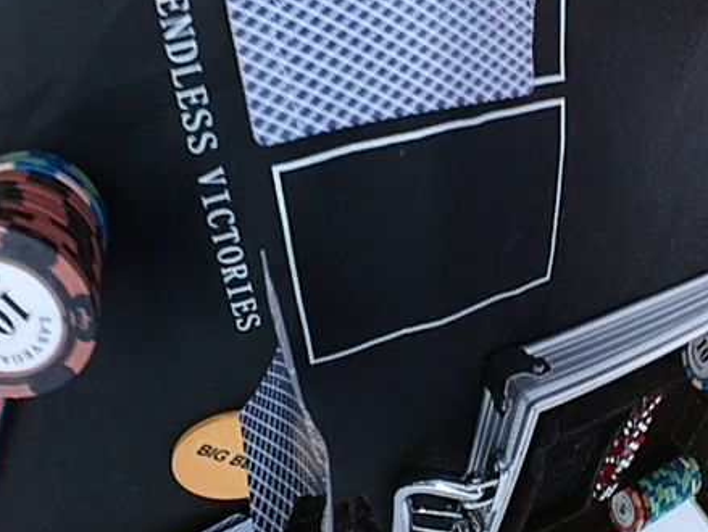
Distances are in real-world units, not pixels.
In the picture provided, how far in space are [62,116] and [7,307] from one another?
0.050m

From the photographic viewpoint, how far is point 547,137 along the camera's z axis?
0.166 meters

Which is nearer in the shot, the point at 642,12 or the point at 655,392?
the point at 642,12

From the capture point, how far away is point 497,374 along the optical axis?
0.205m

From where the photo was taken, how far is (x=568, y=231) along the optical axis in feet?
0.626

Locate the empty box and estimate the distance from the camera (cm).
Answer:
(418, 223), 16.4 cm

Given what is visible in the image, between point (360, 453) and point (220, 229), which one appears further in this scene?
point (360, 453)

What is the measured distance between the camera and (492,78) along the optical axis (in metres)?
0.145

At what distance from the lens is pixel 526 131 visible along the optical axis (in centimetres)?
16.1

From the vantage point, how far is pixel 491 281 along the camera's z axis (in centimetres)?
18.9

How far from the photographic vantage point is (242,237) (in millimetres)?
146

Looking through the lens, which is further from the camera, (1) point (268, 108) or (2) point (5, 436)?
(2) point (5, 436)

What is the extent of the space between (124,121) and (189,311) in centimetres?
5.8

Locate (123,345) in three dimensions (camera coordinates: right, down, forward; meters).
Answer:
(-0.067, 0.024, 0.150)

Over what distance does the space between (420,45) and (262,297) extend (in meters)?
0.083

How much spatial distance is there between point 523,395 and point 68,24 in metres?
0.182

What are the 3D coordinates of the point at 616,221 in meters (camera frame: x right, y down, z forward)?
(0.103, -0.016, 0.199)

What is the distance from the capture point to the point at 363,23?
0.416ft
